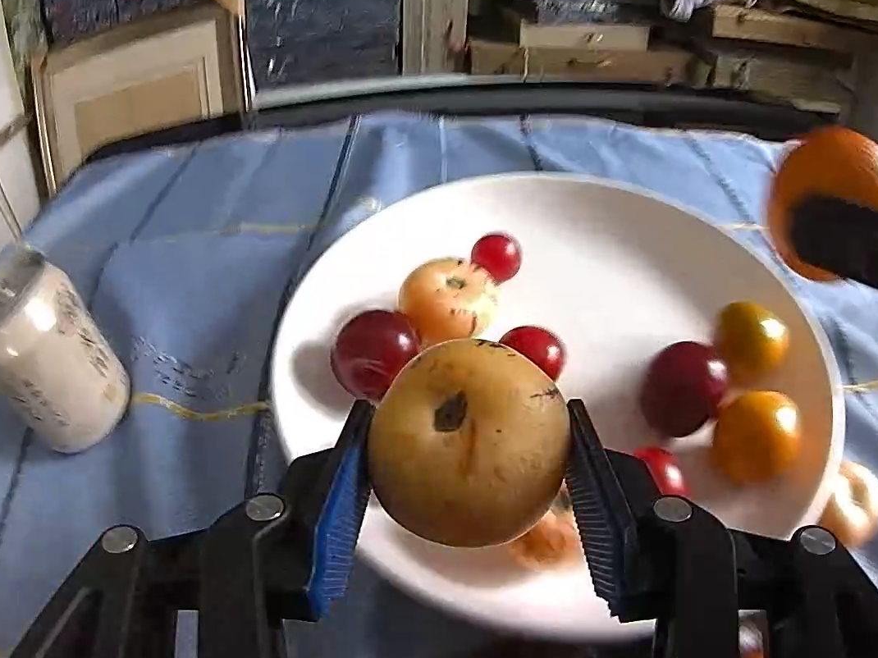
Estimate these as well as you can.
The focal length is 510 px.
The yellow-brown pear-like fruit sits 3.6 inches from the camera.
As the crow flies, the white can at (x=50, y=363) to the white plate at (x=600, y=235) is 11.9 inches.
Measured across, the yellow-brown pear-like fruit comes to 1.6 inches.
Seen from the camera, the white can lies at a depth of 6.4 inches.
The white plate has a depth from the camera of 11.7 inches.
